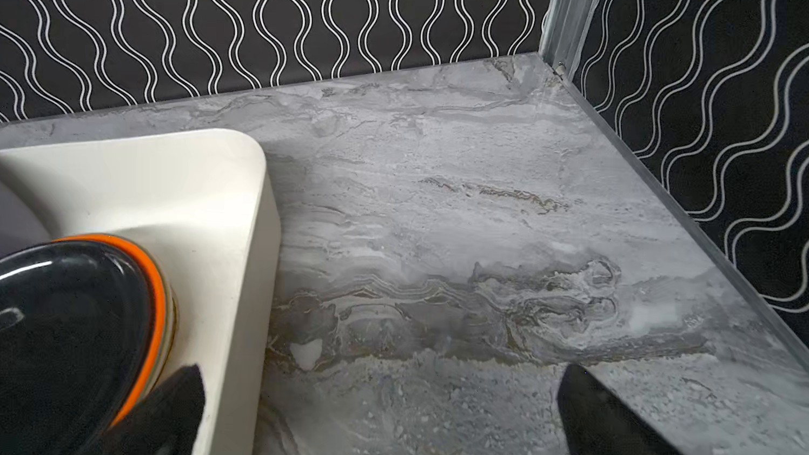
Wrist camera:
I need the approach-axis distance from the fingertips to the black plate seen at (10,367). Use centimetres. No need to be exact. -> 8 cm
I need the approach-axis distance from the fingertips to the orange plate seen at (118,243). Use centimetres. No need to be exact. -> 14 cm
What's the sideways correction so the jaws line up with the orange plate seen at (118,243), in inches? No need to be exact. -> left: 7 in
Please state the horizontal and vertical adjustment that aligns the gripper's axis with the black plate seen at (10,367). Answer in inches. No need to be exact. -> left: 8 in / down: 4 in
